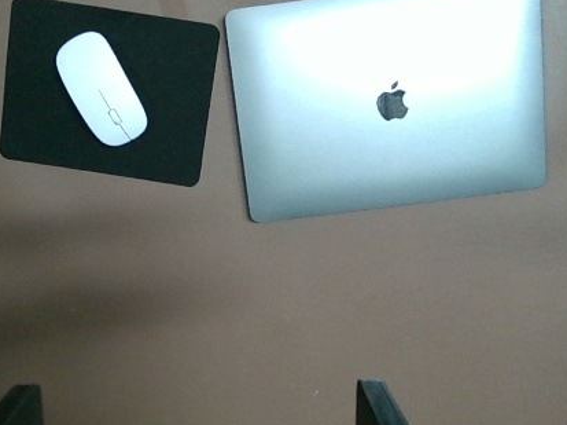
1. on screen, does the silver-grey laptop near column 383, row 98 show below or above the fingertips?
The silver-grey laptop near column 383, row 98 appears above the fingertips in the image.
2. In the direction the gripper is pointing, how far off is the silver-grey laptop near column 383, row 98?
It's 372 millimeters.
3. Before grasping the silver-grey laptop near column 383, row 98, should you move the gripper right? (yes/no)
Yes.
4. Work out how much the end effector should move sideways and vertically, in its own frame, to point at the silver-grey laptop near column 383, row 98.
Move 155 millimeters to the right and 123 millimeters up.
